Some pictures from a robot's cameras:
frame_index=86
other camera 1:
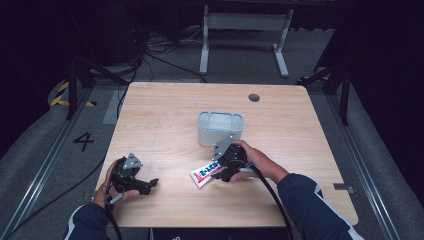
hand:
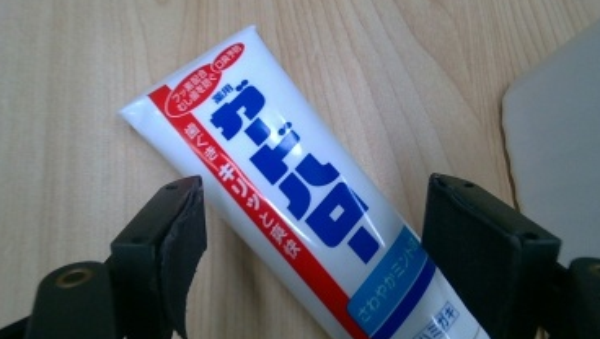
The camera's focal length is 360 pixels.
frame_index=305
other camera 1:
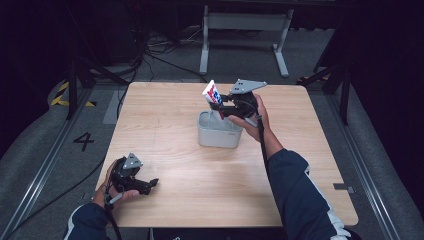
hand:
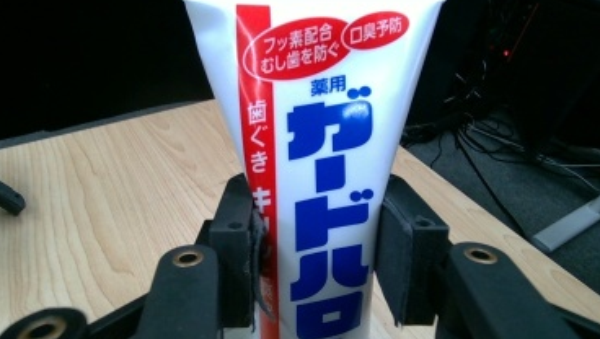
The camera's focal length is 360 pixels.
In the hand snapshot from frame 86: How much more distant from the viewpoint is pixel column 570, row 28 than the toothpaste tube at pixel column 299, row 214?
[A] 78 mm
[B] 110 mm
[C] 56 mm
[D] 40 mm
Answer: [A]
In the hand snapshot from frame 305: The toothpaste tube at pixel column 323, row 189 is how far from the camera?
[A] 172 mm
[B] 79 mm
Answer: [B]
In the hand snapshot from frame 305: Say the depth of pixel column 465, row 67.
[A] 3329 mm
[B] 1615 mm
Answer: [B]
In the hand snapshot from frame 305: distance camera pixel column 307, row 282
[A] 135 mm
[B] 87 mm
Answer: [B]
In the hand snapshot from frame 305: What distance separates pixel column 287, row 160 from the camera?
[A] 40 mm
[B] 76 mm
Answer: [B]
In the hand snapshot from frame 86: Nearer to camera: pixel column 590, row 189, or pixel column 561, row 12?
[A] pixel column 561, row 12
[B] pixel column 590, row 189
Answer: [B]
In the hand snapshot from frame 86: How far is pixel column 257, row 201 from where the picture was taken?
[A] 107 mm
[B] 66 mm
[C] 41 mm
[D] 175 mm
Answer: [A]
